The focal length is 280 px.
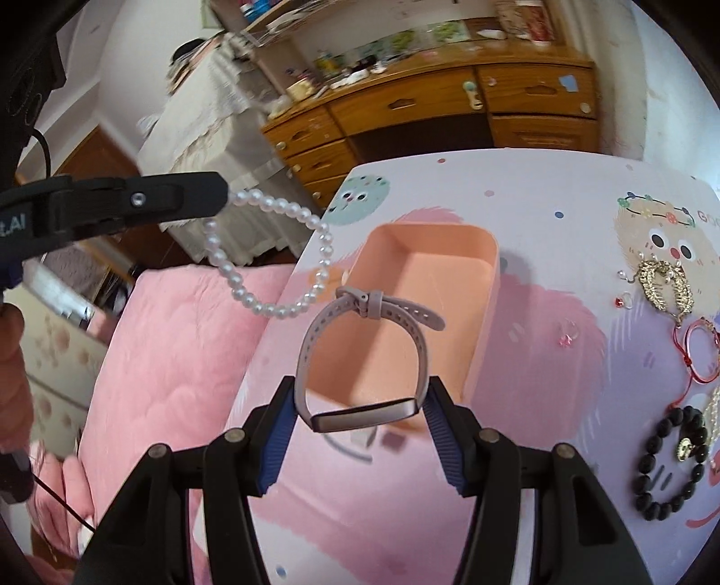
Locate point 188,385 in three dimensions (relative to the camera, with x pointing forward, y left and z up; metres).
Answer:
(0.585, 0.441, -0.192)

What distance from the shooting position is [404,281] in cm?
27.4

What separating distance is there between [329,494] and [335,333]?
0.15 metres

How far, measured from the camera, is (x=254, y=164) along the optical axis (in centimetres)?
102.8

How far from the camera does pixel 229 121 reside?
872 mm

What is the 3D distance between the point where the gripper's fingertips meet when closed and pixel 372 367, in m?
0.12

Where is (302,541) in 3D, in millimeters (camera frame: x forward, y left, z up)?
(183, 54, -213)

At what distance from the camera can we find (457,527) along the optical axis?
0.14 m

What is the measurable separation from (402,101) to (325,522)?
93.3 centimetres

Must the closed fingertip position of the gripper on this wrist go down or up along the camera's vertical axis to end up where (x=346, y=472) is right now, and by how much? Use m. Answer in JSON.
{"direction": "down", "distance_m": 0.102}

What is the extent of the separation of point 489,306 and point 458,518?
15.9 centimetres

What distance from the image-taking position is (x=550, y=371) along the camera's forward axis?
0.17 meters

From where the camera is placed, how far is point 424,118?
66.8 centimetres

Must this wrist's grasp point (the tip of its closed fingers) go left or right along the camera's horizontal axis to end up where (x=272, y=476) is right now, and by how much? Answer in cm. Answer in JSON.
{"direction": "left", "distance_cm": 2.9}

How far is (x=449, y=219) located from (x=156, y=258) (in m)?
3.39

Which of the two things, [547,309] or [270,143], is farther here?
[270,143]

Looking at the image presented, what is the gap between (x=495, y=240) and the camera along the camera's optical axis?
195mm

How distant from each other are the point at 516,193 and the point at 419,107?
59.2cm

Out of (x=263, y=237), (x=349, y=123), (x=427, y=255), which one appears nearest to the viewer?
(x=427, y=255)

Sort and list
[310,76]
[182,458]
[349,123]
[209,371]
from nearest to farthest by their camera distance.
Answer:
1. [182,458]
2. [209,371]
3. [349,123]
4. [310,76]

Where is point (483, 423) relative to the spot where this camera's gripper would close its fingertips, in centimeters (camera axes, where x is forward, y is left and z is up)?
(4.9, -9.0, -4.8)

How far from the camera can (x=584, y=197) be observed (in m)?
0.22

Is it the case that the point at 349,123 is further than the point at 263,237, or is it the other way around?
the point at 263,237

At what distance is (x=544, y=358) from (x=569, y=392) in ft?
0.12

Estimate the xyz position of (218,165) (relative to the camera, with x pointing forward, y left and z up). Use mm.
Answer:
(1009, 657, 662)

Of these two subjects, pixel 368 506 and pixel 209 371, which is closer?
pixel 368 506

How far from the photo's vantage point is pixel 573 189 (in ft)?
0.75
